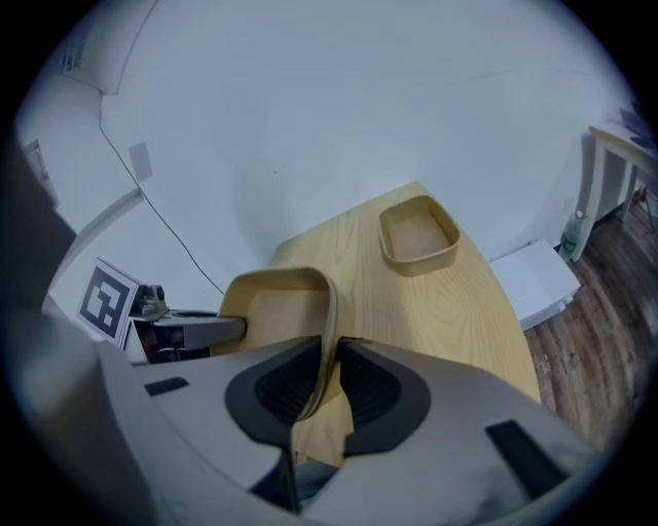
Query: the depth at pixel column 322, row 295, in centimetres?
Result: Somewhere near 14.5 centimetres.
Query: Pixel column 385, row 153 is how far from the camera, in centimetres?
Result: I'd estimate 38.1 centimetres.
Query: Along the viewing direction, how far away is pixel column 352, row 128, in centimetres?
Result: That's 35.0 centimetres.
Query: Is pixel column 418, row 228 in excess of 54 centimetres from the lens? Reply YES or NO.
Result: NO
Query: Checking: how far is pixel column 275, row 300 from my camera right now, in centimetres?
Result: About 17.7 centimetres.
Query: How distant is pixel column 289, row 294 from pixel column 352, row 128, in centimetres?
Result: 45.6 centimetres
